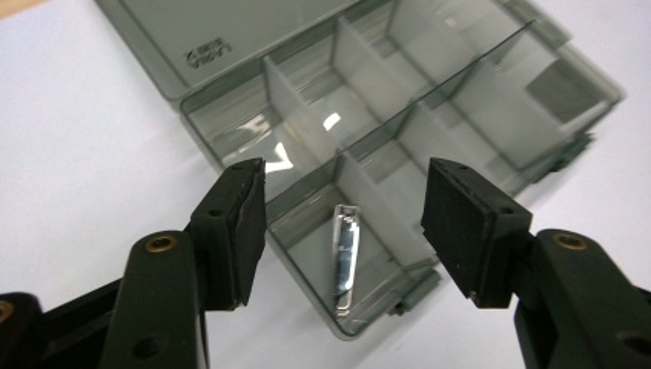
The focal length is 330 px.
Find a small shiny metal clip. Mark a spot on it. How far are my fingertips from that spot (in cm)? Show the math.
Where the fingertips would meet: pixel (355, 190), depth ~ 11.2 cm
Small shiny metal clip: pixel (344, 257), depth ~ 17.2 cm
Ahead = object depth - fingertip depth = 17.2 - 11.2 = 6.0 cm
Right of the fingertips ~ 0.0 cm
Down from the fingertips ~ 3.6 cm
Straight-line distance = sqrt(ahead**2 + right**2 + down**2) = sqrt(6.0**2 + 0.0**2 + 3.6**2) = 7.0 cm
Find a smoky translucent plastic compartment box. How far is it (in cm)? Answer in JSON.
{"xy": [399, 116], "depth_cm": 16.6}
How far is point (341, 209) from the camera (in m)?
0.18
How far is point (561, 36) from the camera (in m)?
0.20
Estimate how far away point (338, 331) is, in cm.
12.8
